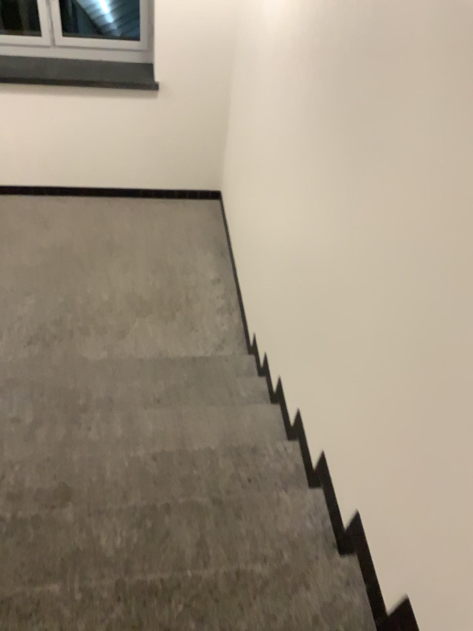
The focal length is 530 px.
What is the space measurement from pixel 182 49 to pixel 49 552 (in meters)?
3.36

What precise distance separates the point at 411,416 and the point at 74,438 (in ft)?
5.17

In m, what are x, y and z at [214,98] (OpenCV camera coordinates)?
(-0.16, -1.62, 4.10)

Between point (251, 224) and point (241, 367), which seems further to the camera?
point (251, 224)

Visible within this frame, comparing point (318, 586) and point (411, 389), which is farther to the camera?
point (318, 586)

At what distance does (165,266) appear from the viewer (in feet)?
13.0

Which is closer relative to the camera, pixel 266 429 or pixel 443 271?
pixel 443 271

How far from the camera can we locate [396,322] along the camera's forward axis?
139 centimetres

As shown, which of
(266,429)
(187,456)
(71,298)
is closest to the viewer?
(187,456)

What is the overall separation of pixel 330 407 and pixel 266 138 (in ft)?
5.27

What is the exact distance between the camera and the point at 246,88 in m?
3.41

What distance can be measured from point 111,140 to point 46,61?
696 millimetres

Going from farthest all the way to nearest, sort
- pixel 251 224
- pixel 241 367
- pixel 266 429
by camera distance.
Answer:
pixel 251 224 > pixel 241 367 > pixel 266 429

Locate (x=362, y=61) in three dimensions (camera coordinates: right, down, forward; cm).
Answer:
(38, -74, 159)

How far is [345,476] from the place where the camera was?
5.80ft

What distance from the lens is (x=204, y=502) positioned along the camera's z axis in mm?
1925

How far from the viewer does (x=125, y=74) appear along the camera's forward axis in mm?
3984

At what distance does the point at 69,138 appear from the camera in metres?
4.15

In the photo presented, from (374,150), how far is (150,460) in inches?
57.9

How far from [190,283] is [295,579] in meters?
2.53

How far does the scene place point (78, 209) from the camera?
4.35 m

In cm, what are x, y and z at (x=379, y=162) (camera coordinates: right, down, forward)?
(40, -41, 148)

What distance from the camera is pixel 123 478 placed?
2057 mm
